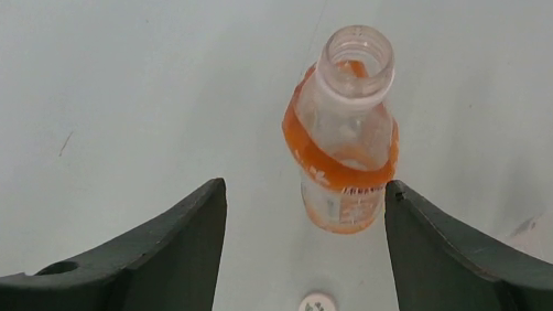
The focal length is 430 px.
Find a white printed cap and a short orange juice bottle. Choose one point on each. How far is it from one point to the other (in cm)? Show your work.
White printed cap: pixel (316, 310), depth ≈ 32.6 cm
Short orange juice bottle: pixel (340, 130), depth ≈ 18.3 cm
Gap across the image ≈ 13.3 cm
Depth gap = 32.6 - 18.3 = 14.3 cm
Distance = √(gap across the image² + depth gap²) = √(13.3² + 14.3²) = 19.5 cm
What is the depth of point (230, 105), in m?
0.400
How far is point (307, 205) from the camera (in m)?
0.335
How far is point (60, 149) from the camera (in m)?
0.397
